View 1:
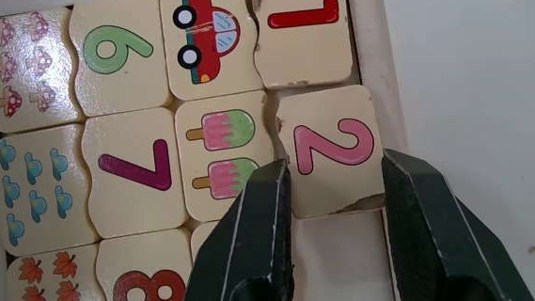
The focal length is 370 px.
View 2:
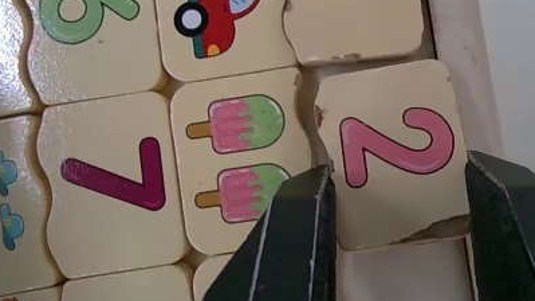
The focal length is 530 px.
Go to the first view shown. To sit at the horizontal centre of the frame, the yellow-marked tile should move right.
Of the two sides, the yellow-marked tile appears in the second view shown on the left.
